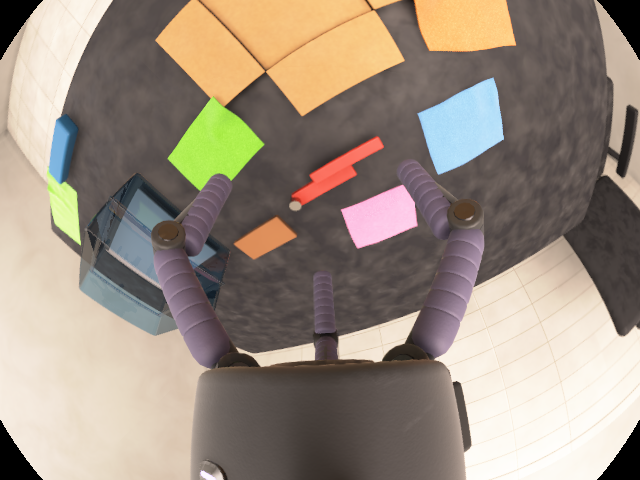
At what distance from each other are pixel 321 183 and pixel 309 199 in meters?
0.03

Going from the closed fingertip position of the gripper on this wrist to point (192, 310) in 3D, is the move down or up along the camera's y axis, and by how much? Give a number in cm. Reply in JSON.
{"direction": "down", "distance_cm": 3.5}

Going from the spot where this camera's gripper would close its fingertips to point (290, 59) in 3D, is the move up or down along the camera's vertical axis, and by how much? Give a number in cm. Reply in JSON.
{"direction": "up", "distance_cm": 16.4}

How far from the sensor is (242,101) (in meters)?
0.20

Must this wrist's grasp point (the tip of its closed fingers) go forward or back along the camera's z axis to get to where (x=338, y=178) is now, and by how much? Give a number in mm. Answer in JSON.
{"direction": "forward", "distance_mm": 145}

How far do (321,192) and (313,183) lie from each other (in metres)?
0.02

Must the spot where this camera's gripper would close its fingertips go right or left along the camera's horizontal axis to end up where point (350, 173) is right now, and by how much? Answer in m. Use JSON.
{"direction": "right", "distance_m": 0.040}

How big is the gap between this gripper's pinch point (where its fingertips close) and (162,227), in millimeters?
85

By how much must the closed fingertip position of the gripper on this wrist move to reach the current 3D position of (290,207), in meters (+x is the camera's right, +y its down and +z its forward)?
(-0.038, -0.029, 0.163)

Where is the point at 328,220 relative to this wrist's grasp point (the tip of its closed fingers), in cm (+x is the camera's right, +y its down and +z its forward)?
(1.5, -1.5, 20.5)

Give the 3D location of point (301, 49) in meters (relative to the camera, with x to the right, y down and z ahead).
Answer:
(-0.018, -0.187, 0.159)

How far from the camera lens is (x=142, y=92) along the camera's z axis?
16.8 centimetres

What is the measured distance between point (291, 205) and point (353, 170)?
0.09 metres

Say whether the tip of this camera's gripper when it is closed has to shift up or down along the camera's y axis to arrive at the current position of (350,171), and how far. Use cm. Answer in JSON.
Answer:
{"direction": "up", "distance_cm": 7.2}

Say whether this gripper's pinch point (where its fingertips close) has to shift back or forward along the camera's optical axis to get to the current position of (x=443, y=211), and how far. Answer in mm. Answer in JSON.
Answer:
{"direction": "back", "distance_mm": 58}

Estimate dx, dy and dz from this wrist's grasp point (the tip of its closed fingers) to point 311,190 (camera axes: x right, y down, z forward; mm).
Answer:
(-9, -51, 157)

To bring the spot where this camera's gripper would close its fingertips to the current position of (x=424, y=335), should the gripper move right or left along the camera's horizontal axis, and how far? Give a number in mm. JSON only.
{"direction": "right", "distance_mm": 30}

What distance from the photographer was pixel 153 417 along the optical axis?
40.19 inches

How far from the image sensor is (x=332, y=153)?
0.26 meters

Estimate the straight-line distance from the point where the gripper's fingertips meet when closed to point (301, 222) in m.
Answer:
0.21
